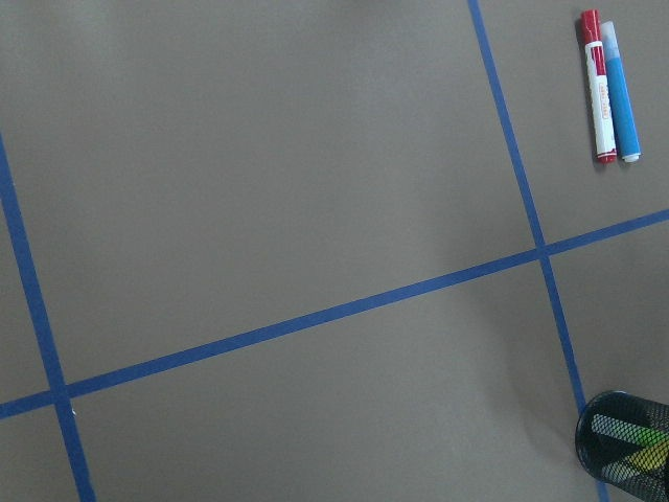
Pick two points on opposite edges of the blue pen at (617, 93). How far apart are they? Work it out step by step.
Physical span: about 13.4 cm
Endpoints: (602, 24), (632, 162)
Span in the image = sqrt((632 - 602)^2 + (162 - 24)^2) = 141 px
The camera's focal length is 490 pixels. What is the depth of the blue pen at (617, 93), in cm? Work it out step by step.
Depth = focal length * physical span / span in the image = 490 * 13.4 / 141 = 46.6 cm
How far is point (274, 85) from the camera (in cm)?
38.5
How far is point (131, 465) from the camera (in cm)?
34.3
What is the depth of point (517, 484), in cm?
41.4
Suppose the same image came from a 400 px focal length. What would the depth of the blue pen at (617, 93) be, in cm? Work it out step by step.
Depth = focal length * physical span / span in the image = 400 * 13.4 / 141 = 38.0 cm
